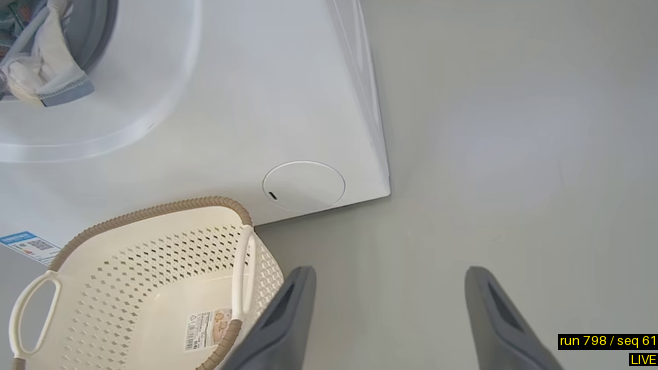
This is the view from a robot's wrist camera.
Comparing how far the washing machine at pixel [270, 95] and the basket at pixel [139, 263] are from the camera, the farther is the basket.
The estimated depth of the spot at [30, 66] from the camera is 358 mm.
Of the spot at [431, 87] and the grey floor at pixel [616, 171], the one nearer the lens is the grey floor at pixel [616, 171].
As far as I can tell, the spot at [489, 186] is 496 mm from the camera.
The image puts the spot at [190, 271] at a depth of 577 mm.
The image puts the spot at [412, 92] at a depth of 652 mm.
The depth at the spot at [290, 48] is 350 mm.
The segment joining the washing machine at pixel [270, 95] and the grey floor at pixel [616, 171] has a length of 431 mm.
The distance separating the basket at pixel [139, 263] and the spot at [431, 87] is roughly 527 mm.
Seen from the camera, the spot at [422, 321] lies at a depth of 423 mm.
